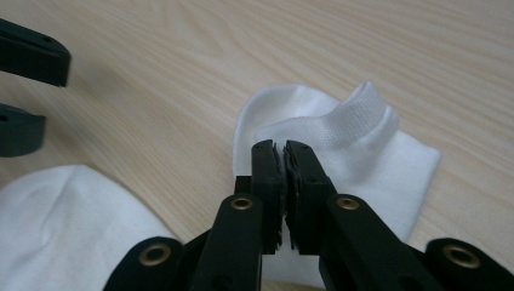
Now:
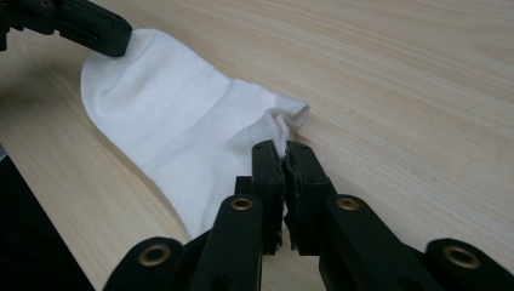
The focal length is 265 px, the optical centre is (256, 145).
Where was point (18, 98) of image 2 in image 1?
out of view
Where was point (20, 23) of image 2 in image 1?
moved
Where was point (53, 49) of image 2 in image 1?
out of view
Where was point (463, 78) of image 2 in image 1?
out of view
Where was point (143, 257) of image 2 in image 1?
on the gripper
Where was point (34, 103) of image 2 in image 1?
out of view
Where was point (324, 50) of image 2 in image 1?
hidden
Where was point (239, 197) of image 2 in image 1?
on the gripper
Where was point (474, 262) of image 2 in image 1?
on the gripper
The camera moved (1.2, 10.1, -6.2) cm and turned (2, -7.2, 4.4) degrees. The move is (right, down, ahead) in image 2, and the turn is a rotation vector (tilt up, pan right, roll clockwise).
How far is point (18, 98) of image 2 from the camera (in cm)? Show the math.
Match in image 1: out of view, so can't triangulate
Estimated depth ≈ 22.7 cm
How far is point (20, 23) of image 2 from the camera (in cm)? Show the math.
Match in image 1: it moved, so can't triangulate
Estimated depth ≈ 15.4 cm
